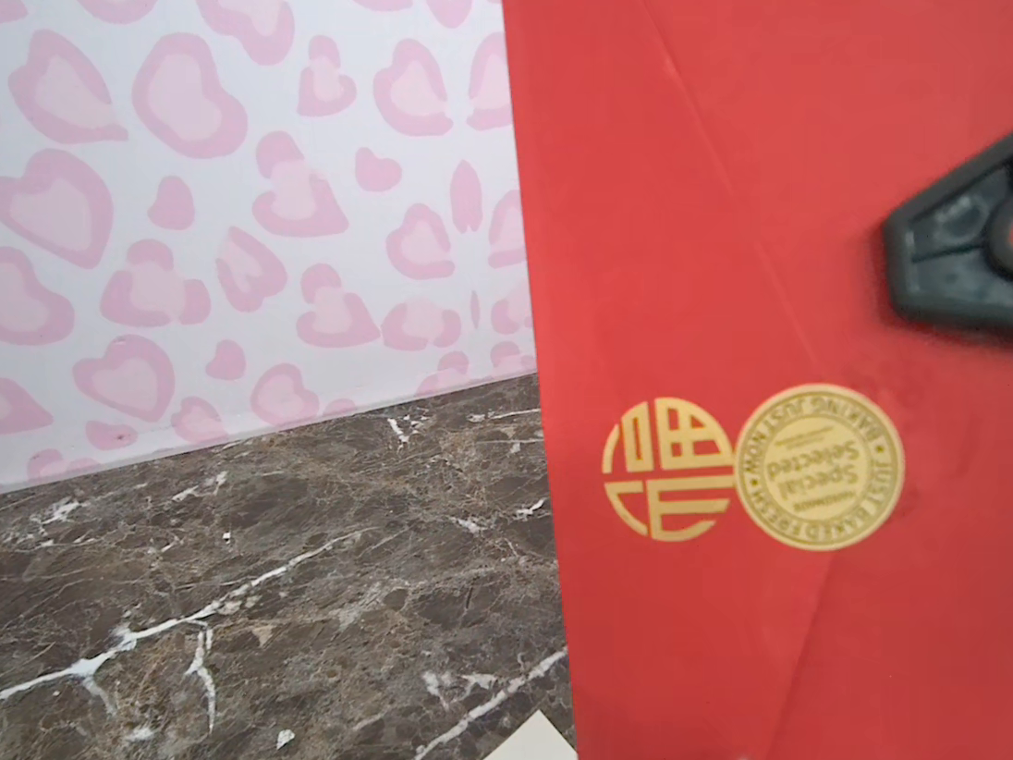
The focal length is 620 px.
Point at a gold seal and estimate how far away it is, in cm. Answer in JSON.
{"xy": [816, 454], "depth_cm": 9.4}
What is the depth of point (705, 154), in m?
0.096
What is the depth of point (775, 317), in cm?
9.5
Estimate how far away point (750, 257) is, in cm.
9.5
